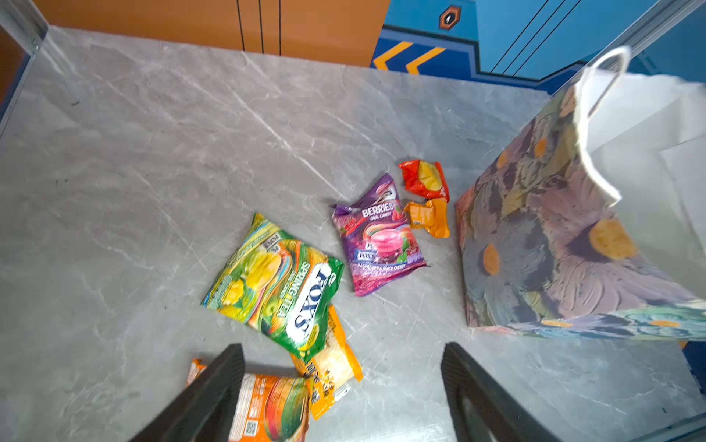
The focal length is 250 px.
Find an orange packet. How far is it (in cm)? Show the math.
Location: (332, 369)
Opposite edges: (300, 373), (351, 349)
Size in pixels = √((351 − 300)² + (373 − 349)²) = 56 px
Physical size ≈ 7.0 cm
Distance = focal length × physical size ÷ size in pixels = 250 × 7.0 ÷ 56 = 31.2 cm
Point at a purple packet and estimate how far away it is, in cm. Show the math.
Location: (381, 244)
Opposite edges: (359, 199), (391, 281)
Size in pixels = √((391 − 359)² + (281 − 199)²) = 88 px
Physical size ≈ 13.3 cm
Distance = focal length × physical size ÷ size in pixels = 250 × 13.3 ÷ 88 = 37.8 cm
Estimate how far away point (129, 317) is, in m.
0.30
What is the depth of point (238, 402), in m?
0.27
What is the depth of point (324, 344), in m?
0.31
